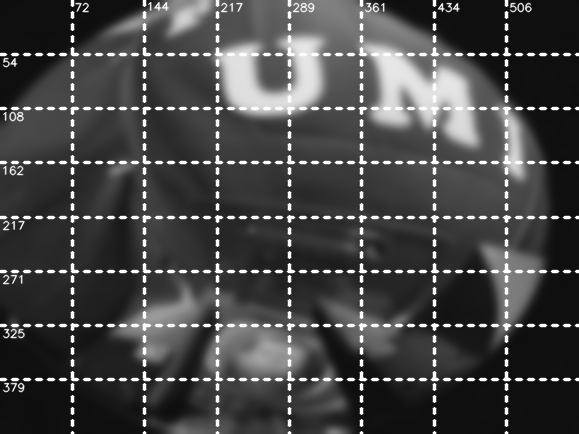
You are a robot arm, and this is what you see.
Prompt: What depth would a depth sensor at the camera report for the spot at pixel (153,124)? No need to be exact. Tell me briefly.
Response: The spot at pixel (153,124) sits about 56 centimetres away.

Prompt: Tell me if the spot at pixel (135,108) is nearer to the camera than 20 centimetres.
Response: No

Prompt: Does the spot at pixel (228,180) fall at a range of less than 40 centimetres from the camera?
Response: No

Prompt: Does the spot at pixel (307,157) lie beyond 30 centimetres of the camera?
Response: Yes

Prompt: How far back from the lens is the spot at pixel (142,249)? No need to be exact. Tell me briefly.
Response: Around 81 centimetres.

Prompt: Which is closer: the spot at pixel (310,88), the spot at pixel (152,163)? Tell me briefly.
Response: Should be the spot at pixel (310,88).

